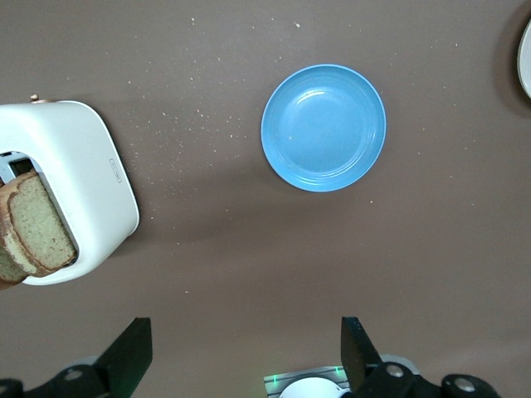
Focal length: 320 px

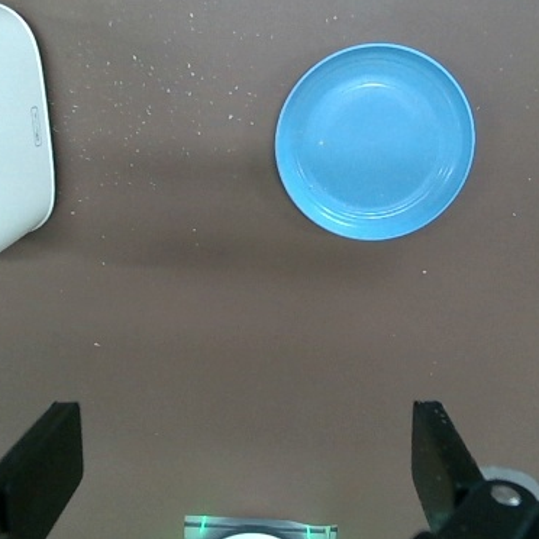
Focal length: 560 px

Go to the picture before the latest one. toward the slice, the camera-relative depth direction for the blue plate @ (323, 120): closer
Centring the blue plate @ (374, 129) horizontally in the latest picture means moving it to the left.
